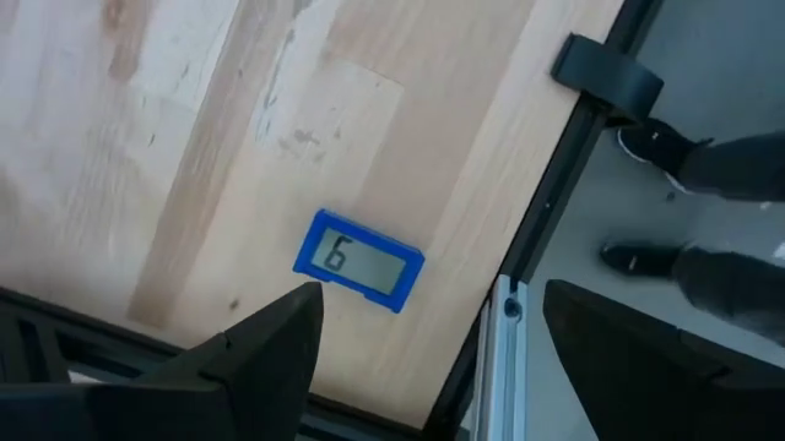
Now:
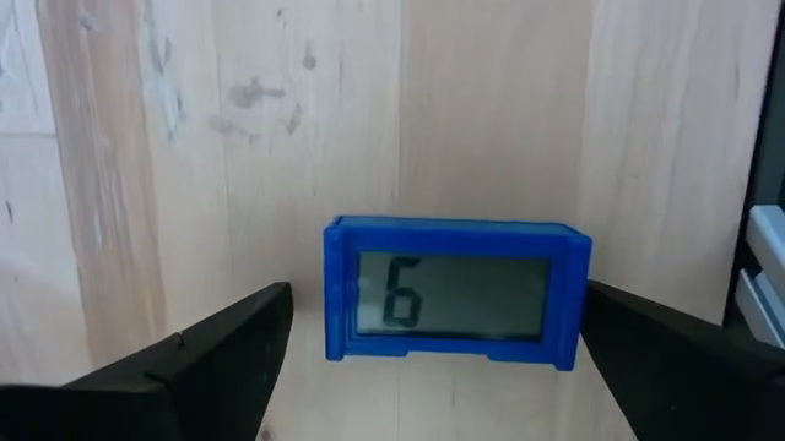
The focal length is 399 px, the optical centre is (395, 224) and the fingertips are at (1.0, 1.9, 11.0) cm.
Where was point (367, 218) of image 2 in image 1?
[335, 214]
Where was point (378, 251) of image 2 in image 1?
[335, 230]
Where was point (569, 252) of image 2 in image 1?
[415, 261]
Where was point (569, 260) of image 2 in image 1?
[414, 265]
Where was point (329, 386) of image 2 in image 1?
[285, 282]
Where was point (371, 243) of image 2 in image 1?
[333, 225]
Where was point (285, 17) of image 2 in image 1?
[334, 111]
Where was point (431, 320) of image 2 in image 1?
[345, 270]
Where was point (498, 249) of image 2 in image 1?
[386, 249]
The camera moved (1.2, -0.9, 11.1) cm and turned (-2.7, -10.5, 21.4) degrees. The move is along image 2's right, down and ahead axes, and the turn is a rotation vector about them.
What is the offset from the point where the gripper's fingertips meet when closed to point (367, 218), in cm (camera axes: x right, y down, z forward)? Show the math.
Same point in image 1: (335, 214)
Lens distortion: small
Corrected for the turn = (335, 214) rotated by (2.7, 10.5, -21.4) degrees = (404, 205)
Parallax in x = 404 - 367 = 37 px
Pixels from centre = 404 - 395 = 9 px
Depth = (focal length * move right - pixels from centre * move ahead) / parallax = (399 * 1.2 - 9 * 11.1) / 37 = (478.8 - 99.9) / 37 = 378.9 / 37 = 10.2 cm
Right of the camera = (x - centre x) * depth / focal length = (367 - 395) * 10.2 / 399 = -0.7 cm
Down from the camera = (y - centre y) * depth / focal length = (218 - 224) * 10.2 / 399 = -0.2 cm
From the fingertips = (right, down, depth) - fingertips = (-0.7, -0.2, 10.2) - (1.0, 1.9, 11.0) = (-1.7, -2.1, -0.8) cm
Between the fingers? no
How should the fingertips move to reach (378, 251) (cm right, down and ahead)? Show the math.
Same point in image 1: (335, 230)
Lens distortion: small
Corrected for the turn = (335, 230) rotated by (2.7, 10.5, -21.4) degrees = (410, 219)
Parallax in x = 410 - 378 = 32 px
Pixels from centre = 410 - 395 = 15 px
Depth = (focal length * move right - pixels from centre * move ahead) / parallax = (399 * 1.2 - 15 * 11.1) / 32 = (478.8 - 166.5) / 32 = 312.3 / 32 = 9.8 cm
Right of the camera = (x - centre x) * depth / focal length = (378 - 395) * 9.8 / 399 = -0.4 cm
Down from the camera = (y - centre y) * depth / focal length = (251 - 224) * 9.8 / 399 = 0.7 cm
From the fingertips = (right, down, depth) - fingertips = (-0.4, 0.7, 9.8) - (1.0, 1.9, 11.0) = (-1.4, -1.2, -1.2) cm
Between the fingers? maybe
